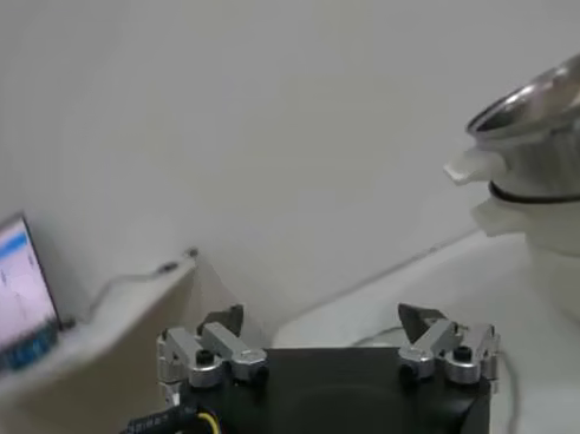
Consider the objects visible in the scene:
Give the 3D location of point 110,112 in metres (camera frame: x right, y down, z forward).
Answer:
(-0.338, -0.196, 0.739)

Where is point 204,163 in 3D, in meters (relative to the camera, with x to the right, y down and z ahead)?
(-0.160, -0.101, 0.740)

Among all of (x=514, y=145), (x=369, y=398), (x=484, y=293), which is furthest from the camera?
(x=484, y=293)

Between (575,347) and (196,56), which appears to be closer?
(575,347)

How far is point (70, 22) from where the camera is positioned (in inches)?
27.84

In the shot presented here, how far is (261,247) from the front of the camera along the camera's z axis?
76.5cm

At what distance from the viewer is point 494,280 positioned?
528mm

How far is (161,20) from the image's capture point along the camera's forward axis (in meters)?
0.687

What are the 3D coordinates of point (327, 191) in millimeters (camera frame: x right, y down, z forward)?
(71, -47, 723)

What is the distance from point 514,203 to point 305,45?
46.1 centimetres

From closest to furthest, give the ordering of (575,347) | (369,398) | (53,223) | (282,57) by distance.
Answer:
1. (369,398)
2. (575,347)
3. (282,57)
4. (53,223)

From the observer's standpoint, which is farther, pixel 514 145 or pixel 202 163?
pixel 202 163

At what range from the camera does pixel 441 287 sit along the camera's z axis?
23.15 inches

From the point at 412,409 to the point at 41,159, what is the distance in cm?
85.9

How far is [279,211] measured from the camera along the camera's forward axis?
743 millimetres

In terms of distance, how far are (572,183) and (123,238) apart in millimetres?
757

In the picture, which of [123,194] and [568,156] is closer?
[568,156]

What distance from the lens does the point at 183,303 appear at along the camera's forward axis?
815 mm

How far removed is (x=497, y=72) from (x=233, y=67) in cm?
45.4

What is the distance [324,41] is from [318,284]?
1.465 ft

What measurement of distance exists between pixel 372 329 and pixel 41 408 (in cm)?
84.6

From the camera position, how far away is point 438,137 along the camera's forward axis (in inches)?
26.62

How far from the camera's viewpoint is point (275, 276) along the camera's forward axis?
30.51 inches
